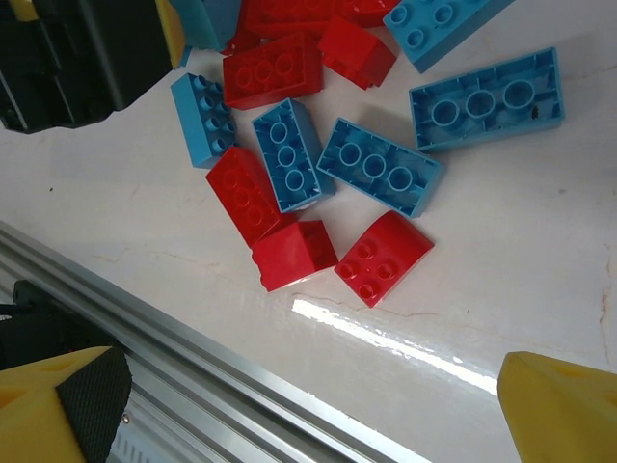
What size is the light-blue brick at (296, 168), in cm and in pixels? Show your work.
Physical size: about 6.5 cm
Edges: (276, 106), (309, 204)
Size in pixels = sqrt((309 - 276)^2 + (204 - 106)^2) = 103 px
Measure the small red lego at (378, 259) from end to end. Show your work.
Physical size: about 4.9 cm
Edges: (351, 288), (412, 225)
Size in pixels = sqrt((412 - 351)^2 + (288 - 225)^2) = 88 px
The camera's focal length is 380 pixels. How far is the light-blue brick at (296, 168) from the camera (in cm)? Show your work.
Depth = focal length * physical size / size in pixels = 380 * 6.5 / 103 = 24.0 cm
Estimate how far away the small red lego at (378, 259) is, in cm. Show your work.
Depth = focal length * physical size / size in pixels = 380 * 4.9 / 88 = 21.2 cm
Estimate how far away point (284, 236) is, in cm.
22.6
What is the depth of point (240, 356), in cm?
29.5
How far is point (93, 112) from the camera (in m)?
0.172
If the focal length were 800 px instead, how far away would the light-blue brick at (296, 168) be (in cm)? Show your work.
Depth = focal length * physical size / size in pixels = 800 * 6.5 / 103 = 50.5 cm
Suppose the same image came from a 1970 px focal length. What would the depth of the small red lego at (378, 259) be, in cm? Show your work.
Depth = focal length * physical size / size in pixels = 1970 * 4.9 / 88 = 109.7 cm
